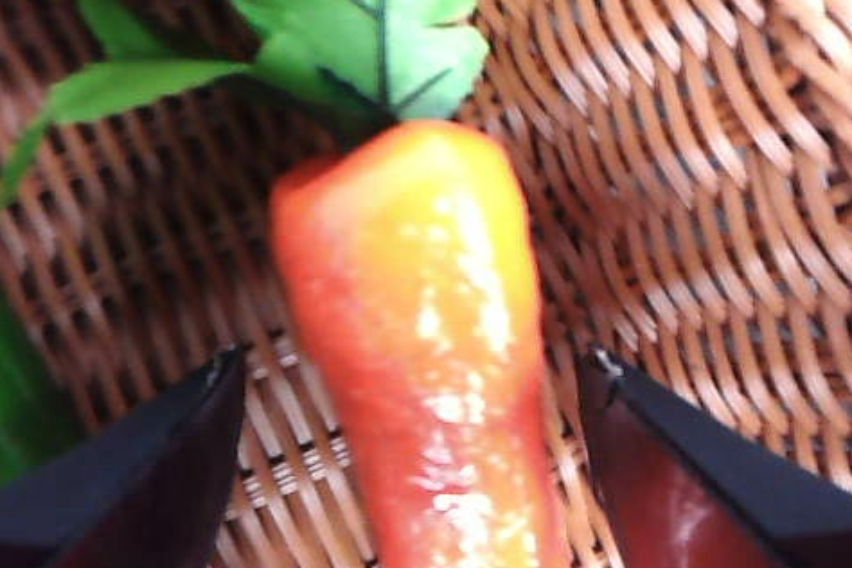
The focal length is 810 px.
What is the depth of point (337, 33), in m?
0.123
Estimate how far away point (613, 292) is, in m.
0.158
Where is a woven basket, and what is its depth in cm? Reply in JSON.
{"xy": [754, 229], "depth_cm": 13.6}
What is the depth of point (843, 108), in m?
0.118
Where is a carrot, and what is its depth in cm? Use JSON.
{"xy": [403, 252], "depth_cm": 11.6}
